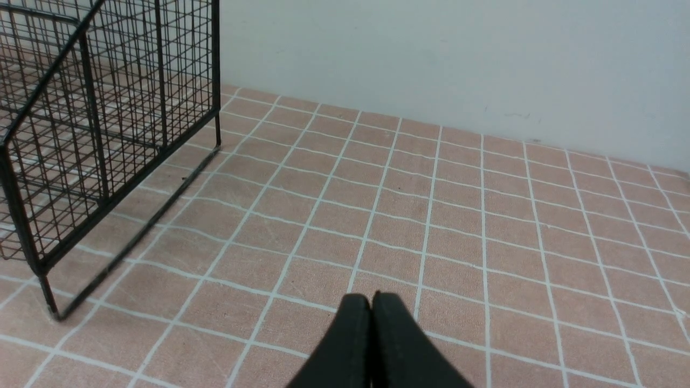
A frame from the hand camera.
How much distance lies between pixel (465, 171) and pixel (369, 333), point to point (inches)?
Answer:
20.5
How much distance lies between pixel (133, 286) and pixel (673, 319), point to point (inches)?
Answer:
17.8
How much distance lies between pixel (192, 288) and pixel (90, 210), point to point (inches)?
Answer:
4.5
Of pixel (673, 319) and pixel (369, 333), which has the smaller depth?
Answer:
pixel (369, 333)
